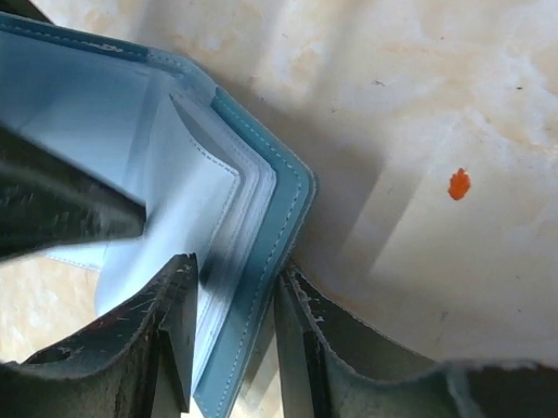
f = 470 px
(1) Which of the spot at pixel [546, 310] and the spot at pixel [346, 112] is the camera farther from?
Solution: The spot at pixel [346, 112].
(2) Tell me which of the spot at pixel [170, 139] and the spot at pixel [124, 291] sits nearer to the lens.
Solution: The spot at pixel [170, 139].
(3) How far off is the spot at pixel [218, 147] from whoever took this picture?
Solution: 13.5 centimeters.
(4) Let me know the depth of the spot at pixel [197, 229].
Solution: 14.5 centimeters.
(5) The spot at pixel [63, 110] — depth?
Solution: 15.0 centimeters.
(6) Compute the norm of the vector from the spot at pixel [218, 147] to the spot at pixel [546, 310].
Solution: 9.1 centimeters.
